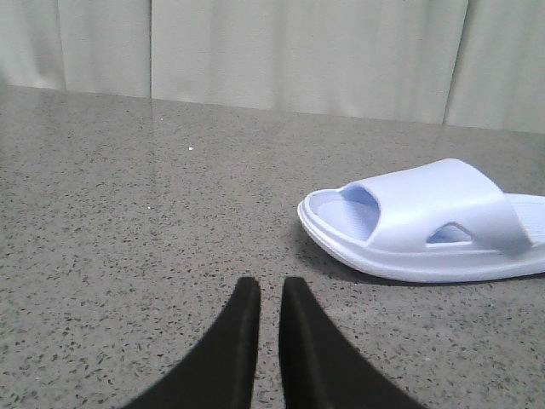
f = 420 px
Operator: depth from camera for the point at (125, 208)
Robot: 32.0 cm.
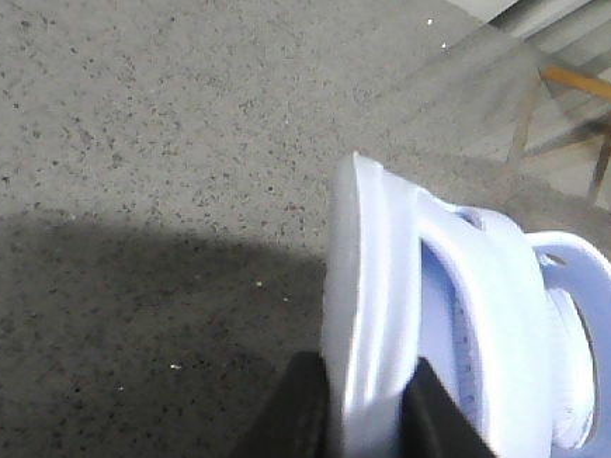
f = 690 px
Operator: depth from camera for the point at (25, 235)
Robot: 26.0 cm.
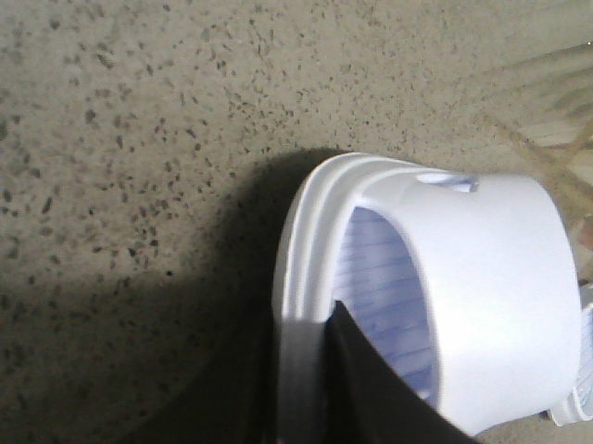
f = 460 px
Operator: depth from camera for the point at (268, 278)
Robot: 14.5 cm.
